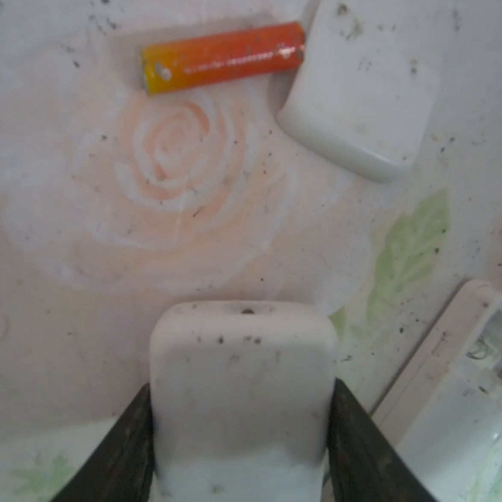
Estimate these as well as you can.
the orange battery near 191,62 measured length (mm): 41
